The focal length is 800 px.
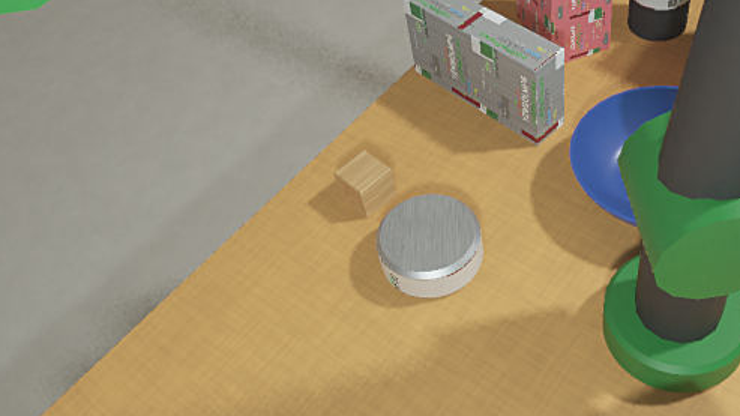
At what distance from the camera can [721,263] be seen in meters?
0.444

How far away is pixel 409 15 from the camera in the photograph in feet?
2.483

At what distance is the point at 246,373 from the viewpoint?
2.076 feet

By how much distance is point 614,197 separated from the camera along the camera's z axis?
66.3 cm

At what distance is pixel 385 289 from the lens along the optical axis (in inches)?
25.86

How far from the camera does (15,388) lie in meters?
1.533

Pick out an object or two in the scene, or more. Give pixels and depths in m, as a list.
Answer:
- cube (365, 183): 0.684 m
- can (430, 245): 0.632 m

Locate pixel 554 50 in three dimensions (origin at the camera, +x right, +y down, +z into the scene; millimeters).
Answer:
(157, -134, 664)

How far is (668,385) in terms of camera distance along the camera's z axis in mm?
546

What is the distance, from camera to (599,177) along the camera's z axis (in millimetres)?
671
